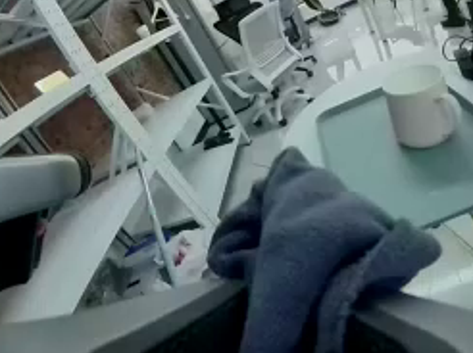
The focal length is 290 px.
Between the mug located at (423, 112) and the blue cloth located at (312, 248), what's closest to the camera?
blue cloth
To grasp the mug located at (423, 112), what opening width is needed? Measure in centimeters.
8.3
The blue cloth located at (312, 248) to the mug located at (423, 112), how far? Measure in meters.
0.312
